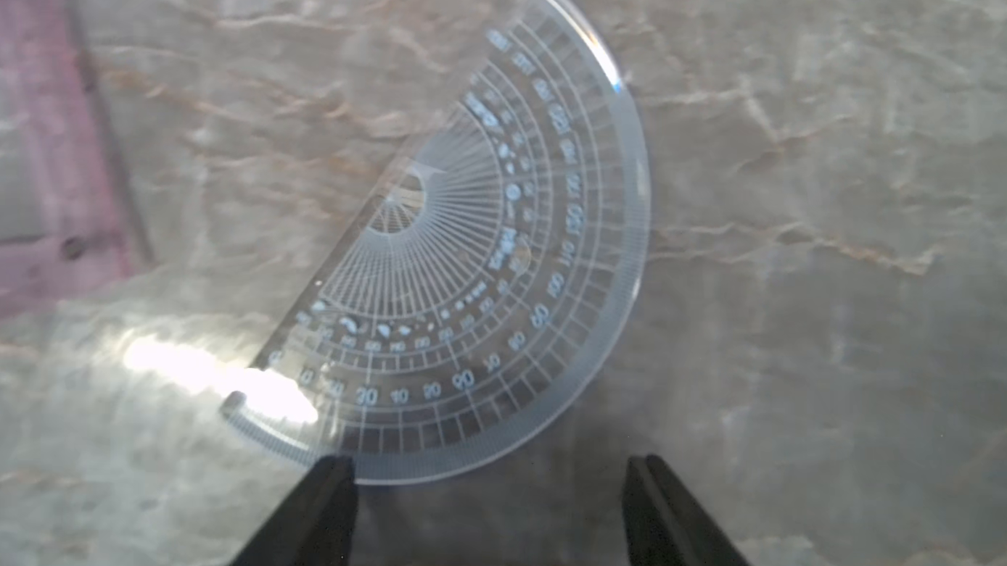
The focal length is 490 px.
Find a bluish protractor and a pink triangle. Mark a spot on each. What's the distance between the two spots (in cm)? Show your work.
Bluish protractor: at (502, 277), depth ~ 10.1 cm
Pink triangle: at (45, 89), depth ~ 9.7 cm
Difference across the image ~ 9.8 cm
Depth difference = 10.1 - 9.7 = 0.4 cm
Total distance = sqrt(difference across the image**2 + depth difference**2) = sqrt(9.8**2 + 0.4**2) = 9.8 cm
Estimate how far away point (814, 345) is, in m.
0.104
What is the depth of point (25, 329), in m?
0.095
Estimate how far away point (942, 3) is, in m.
0.108
